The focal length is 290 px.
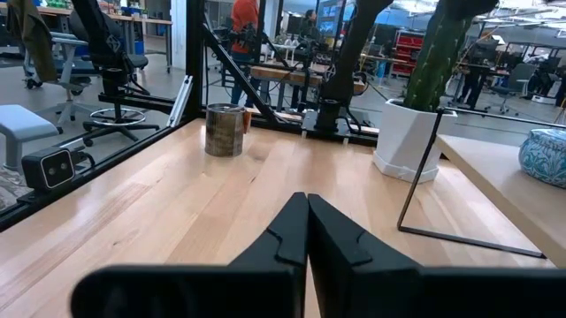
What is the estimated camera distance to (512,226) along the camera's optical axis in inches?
18.12

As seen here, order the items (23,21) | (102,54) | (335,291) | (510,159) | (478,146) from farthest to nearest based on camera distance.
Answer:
1. (23,21)
2. (102,54)
3. (478,146)
4. (510,159)
5. (335,291)

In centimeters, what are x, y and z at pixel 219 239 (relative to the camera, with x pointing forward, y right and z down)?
(34.4, -7.5, 9.8)

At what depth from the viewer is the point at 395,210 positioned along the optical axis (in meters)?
0.461

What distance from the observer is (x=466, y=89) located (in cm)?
379.4

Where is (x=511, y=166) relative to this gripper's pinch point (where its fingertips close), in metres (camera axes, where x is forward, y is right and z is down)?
(0.156, 0.204, -0.011)

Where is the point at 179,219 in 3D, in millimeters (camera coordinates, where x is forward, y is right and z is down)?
(371, -133, 80)

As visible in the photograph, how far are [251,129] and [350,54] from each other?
303 mm

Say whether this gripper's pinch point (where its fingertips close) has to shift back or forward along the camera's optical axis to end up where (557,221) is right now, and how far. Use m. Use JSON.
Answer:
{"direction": "forward", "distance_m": 0.069}

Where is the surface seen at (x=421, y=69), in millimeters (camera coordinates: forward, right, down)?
(529, 259, -165)

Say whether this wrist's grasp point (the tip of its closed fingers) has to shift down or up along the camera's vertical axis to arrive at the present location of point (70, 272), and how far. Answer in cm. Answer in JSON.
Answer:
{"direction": "down", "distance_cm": 9.2}

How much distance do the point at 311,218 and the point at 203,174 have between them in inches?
17.00

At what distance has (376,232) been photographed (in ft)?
1.307

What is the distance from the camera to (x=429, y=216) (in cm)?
45.7

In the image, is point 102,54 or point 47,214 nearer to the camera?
point 47,214

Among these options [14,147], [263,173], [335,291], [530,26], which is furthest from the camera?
[530,26]

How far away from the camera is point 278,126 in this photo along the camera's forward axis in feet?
2.502

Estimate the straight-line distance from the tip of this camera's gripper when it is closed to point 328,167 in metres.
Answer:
0.485

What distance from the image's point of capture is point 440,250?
379mm

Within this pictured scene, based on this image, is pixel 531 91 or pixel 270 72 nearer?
pixel 270 72

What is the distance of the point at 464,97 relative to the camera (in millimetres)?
3801

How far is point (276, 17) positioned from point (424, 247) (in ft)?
9.053

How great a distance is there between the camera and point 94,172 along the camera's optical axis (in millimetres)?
448

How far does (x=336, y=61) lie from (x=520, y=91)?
438.0 cm

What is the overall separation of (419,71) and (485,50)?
13.702 ft

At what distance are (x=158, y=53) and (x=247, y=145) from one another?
162.14 inches
